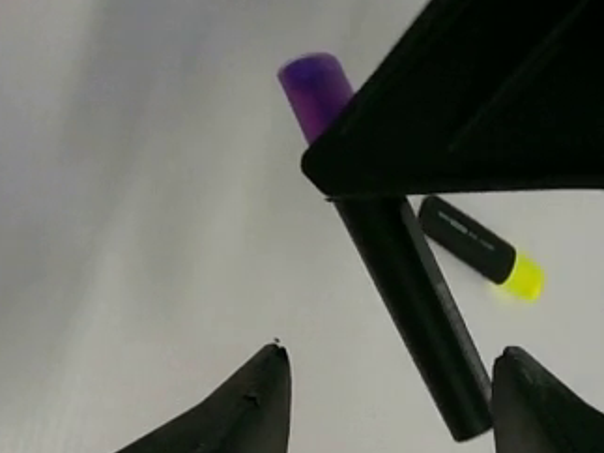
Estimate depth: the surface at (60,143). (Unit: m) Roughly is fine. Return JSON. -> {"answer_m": 0.31}
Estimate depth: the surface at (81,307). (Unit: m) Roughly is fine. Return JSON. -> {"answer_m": 0.31}
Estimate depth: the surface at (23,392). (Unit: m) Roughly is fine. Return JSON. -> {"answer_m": 0.30}
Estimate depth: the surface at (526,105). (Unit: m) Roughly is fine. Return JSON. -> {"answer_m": 0.16}
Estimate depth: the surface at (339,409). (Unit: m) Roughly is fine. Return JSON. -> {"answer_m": 0.38}
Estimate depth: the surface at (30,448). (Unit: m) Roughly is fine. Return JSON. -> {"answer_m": 0.30}
